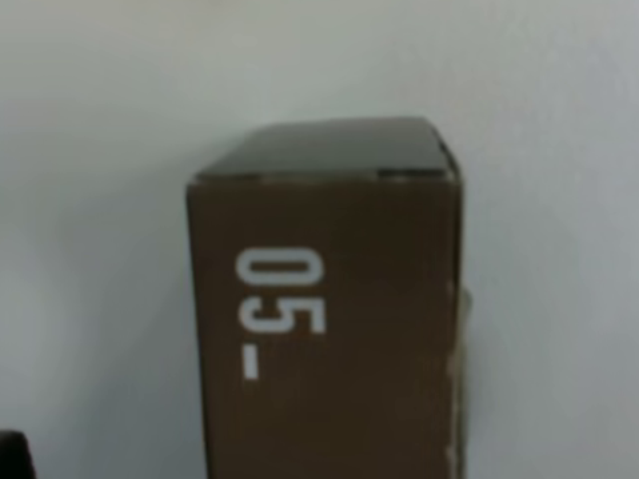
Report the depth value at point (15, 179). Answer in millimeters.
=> roughly 151 mm
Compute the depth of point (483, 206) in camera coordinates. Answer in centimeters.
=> roughly 14.4 cm
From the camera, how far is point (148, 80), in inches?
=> roughly 5.7 in
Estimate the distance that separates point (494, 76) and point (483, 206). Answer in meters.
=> roughly 0.022 m
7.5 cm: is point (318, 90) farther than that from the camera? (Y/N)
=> Y
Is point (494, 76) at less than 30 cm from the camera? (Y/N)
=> Y
